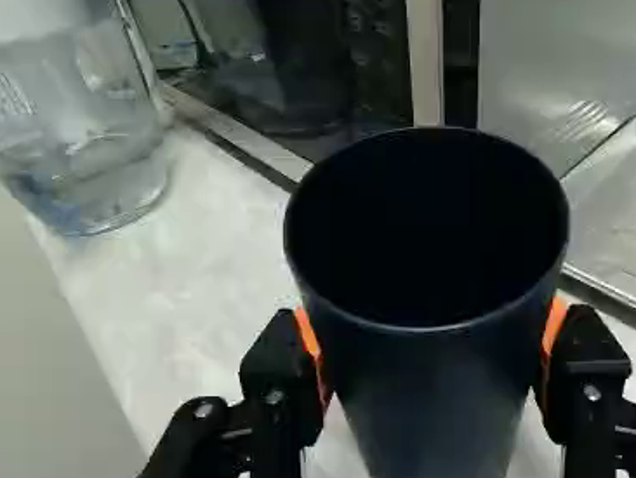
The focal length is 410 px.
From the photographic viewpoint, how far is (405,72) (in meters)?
0.211

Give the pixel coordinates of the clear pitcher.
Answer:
(68,77)

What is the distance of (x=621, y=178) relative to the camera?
1.176 ft

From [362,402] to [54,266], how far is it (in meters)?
0.409

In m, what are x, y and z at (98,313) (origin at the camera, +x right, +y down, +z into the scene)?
(-0.166, 0.058, 0.385)

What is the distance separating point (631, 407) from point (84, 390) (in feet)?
3.296

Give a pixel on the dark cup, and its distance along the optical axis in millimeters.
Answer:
(438, 426), 115 millimeters

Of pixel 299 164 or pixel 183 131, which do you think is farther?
pixel 183 131

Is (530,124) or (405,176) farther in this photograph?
(530,124)

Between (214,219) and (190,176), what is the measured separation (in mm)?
105

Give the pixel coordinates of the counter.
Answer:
(134,292)

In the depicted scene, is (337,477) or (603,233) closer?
(337,477)

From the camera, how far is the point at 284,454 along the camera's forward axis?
0.115 metres

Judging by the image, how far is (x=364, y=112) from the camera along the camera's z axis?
26.3 centimetres

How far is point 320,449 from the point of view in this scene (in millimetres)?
248

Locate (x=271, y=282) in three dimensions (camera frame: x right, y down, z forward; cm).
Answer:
(-3.4, 3.5, 36.3)

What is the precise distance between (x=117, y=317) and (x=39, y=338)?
567 millimetres

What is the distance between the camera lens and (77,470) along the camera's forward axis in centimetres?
101.2

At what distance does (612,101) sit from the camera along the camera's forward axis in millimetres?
338

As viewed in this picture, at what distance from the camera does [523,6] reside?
0.202 meters
